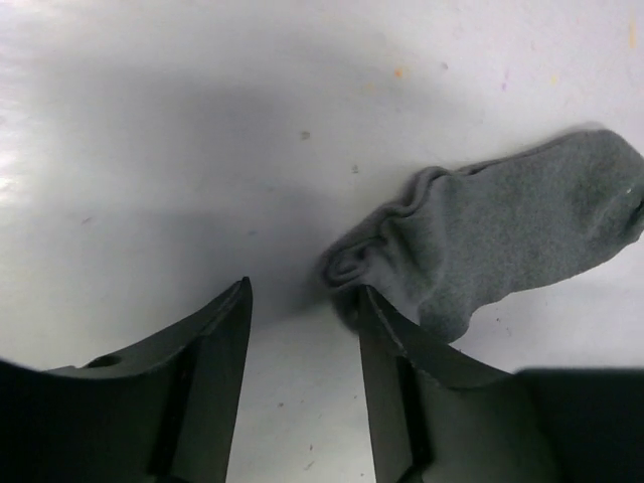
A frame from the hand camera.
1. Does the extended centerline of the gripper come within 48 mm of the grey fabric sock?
No.
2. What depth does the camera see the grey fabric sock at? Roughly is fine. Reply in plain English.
The z-distance from the camera to the grey fabric sock is 198 mm.
